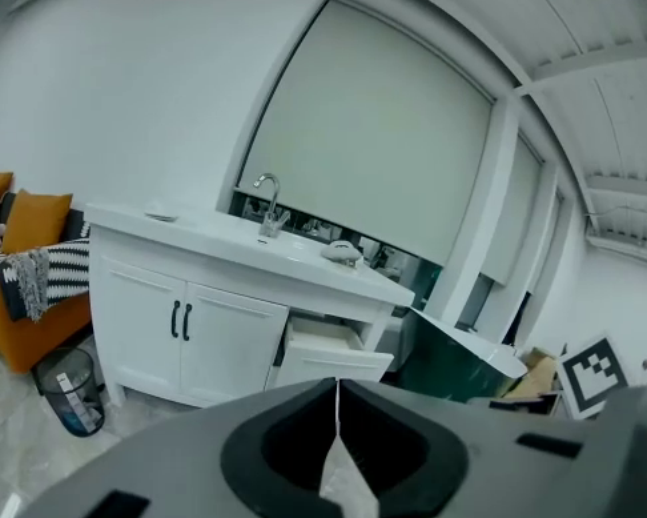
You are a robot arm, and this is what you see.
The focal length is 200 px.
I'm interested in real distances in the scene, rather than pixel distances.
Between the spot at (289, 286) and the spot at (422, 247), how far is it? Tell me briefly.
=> Roughly 46.3 in in a straight line.
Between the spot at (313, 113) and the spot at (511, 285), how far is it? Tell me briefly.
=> Roughly 96.6 in in a straight line.
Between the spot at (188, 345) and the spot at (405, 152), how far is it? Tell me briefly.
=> Roughly 60.4 in in a straight line.
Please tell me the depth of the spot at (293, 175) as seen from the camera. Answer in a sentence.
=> I'd estimate 44.1 in.
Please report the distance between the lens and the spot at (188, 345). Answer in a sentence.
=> It's about 20.9 in away.
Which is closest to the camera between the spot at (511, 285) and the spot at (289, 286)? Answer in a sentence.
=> It looks like the spot at (289, 286) is nearer.
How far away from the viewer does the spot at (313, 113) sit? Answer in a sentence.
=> It's roughly 42.0 in from the lens.
